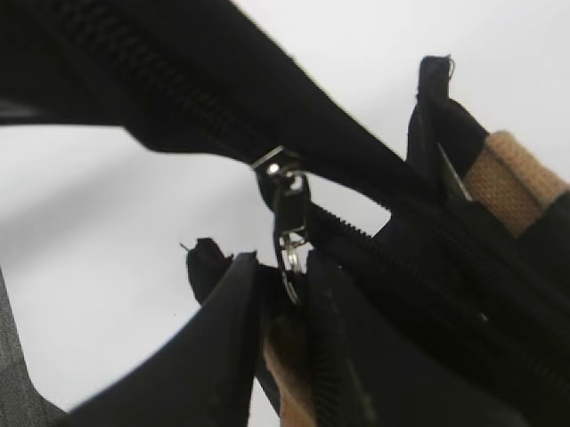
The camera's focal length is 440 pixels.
Q: Side offset from my fingertips to the black bag at column 432, row 320?
Options: left 0.039 m | right 0.039 m
A: right 0.039 m
Q: What's the camera depth reading for the black bag at column 432, row 320?
Options: 0.016 m | 0.030 m | 0.059 m | 0.115 m
A: 0.115 m
